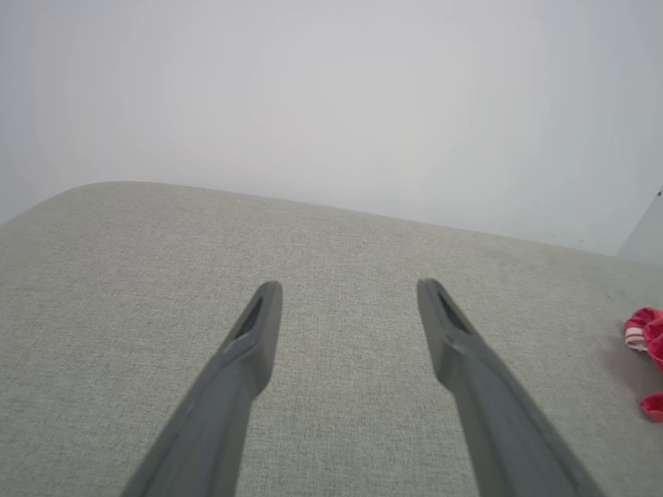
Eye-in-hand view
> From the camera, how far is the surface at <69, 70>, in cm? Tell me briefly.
Around 54 cm.
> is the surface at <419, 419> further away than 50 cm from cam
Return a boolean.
False
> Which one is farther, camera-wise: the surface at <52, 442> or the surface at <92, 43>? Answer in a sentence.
The surface at <92, 43> is the more distant one.
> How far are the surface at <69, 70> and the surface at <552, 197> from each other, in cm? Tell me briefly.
About 88 cm apart.
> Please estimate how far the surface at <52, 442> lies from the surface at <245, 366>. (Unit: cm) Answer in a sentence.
My estimate is 19 cm.
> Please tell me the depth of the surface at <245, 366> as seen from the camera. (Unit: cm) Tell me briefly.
Looks like 8 cm.
